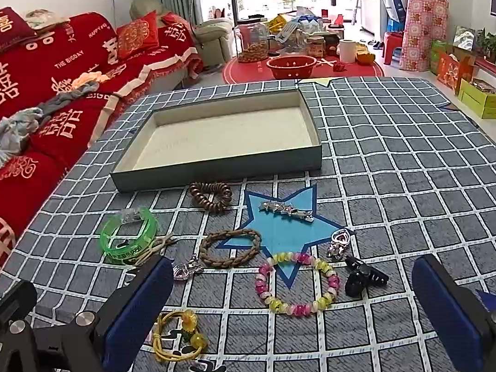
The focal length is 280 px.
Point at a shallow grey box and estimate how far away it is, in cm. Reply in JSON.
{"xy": [261, 134], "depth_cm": 44.5}
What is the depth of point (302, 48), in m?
1.29
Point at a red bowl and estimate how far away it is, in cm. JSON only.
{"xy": [302, 69], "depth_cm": 91.9}
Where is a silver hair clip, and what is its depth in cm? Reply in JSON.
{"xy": [284, 208], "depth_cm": 30.5}
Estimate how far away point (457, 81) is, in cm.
193.3
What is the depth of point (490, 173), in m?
0.33
